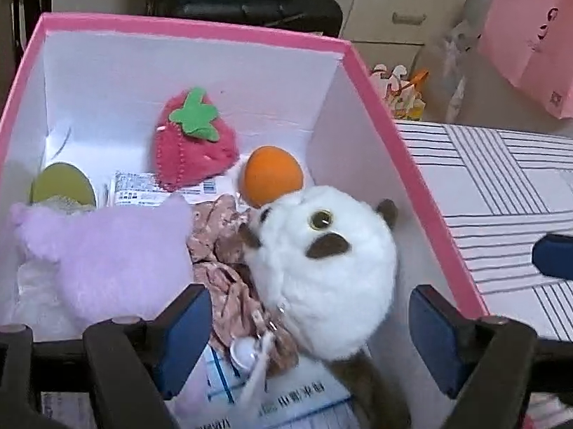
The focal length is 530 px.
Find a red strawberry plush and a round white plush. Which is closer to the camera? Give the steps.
Red strawberry plush: at (196, 144), depth ≈ 31.1 cm
Round white plush: at (332, 302), depth ≈ 23.5 cm
Comparison: 23.5 < 31.1
Closer: round white plush
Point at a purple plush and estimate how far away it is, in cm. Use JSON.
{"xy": [122, 261], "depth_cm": 20.4}
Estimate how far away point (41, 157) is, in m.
0.305
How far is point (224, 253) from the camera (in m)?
0.272
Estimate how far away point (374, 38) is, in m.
1.283
